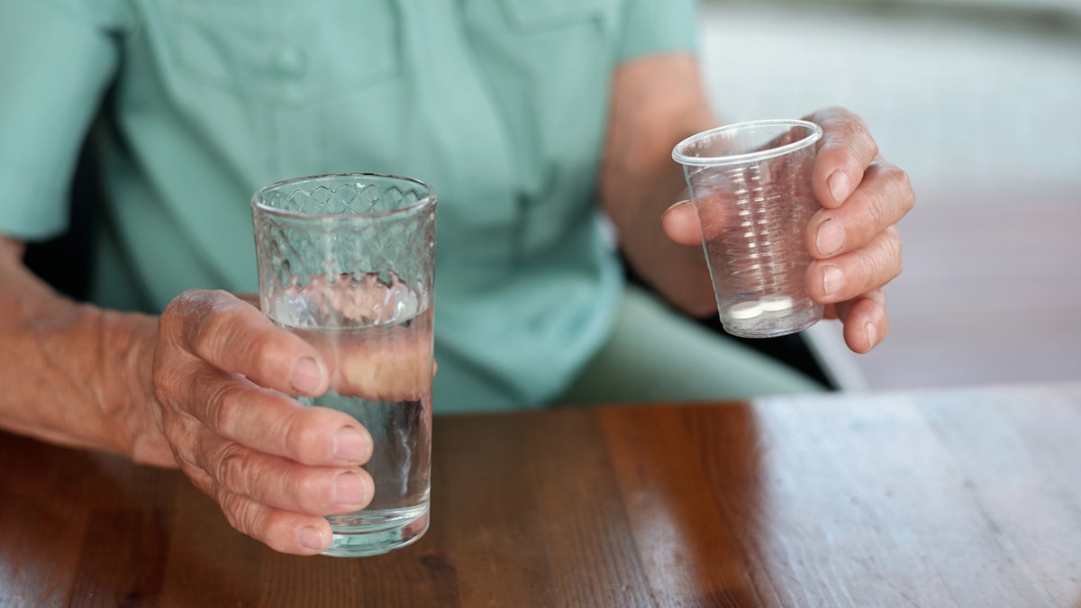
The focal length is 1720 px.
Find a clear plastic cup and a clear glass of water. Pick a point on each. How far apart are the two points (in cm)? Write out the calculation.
Clear plastic cup: at (755, 220), depth ≈ 72.9 cm
Clear glass of water: at (362, 326), depth ≈ 67.1 cm
Gap across the image ≈ 16.7 cm
Depth gap = 72.9 − 67.1 = 5.8 cm
Distance = √(gap across the image² + depth gap²) = √(16.7² + 5.8²) = 17.7 cm
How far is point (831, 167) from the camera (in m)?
0.724
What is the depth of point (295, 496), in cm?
66.9
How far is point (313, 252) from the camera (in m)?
0.659
